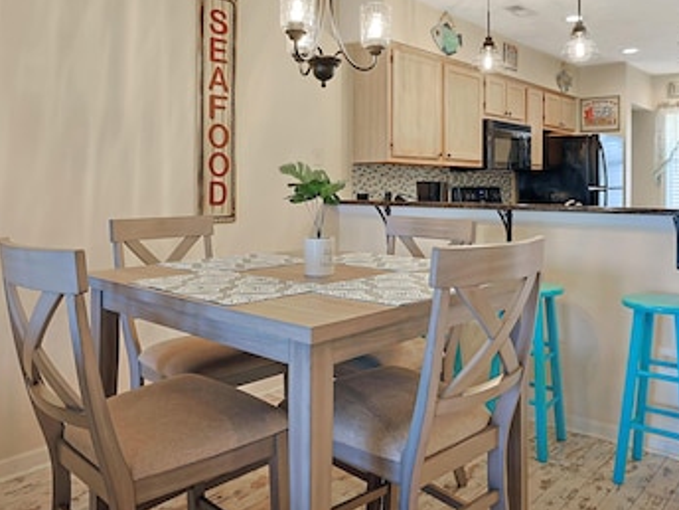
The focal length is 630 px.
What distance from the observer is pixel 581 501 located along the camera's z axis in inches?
91.7

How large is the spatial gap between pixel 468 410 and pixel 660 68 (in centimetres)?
622

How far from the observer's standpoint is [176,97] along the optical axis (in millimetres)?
2989

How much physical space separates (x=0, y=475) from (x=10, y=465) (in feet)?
0.15

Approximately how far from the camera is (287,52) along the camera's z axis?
3.52m

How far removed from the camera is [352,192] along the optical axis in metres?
4.14

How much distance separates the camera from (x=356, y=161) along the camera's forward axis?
160 inches

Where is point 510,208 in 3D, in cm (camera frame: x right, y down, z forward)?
(82, -23, 298)

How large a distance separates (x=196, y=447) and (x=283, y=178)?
2.29 metres

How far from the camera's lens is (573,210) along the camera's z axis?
9.31 ft

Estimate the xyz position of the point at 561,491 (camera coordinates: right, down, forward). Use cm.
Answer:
(82, 85, 240)

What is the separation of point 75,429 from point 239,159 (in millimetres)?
1993

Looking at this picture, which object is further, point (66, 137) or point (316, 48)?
point (66, 137)

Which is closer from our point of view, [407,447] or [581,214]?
[407,447]

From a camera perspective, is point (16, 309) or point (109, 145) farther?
point (109, 145)

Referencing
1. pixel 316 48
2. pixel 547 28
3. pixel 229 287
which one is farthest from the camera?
pixel 547 28

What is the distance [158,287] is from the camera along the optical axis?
1786 mm

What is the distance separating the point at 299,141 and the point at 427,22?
54.0 inches

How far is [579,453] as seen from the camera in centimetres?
272

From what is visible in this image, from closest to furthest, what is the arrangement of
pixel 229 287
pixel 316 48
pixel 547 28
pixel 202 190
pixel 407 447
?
pixel 407 447
pixel 229 287
pixel 316 48
pixel 202 190
pixel 547 28

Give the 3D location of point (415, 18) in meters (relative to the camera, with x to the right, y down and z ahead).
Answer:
(0.51, -1.59, 4.09)

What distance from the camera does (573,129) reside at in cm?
642

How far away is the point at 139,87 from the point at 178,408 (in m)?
1.74
